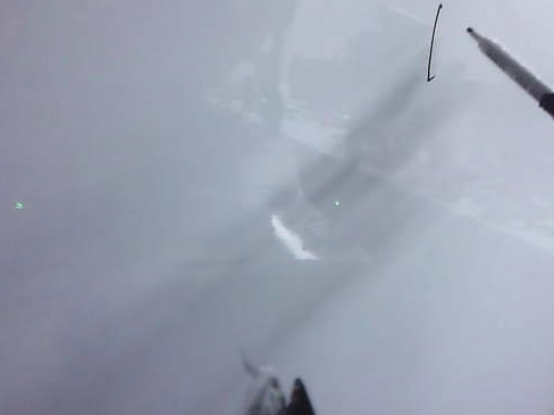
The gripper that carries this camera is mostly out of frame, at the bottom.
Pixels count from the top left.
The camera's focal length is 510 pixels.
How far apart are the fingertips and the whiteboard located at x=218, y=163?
0.315 meters
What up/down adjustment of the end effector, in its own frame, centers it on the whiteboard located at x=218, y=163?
down 0.092 meters
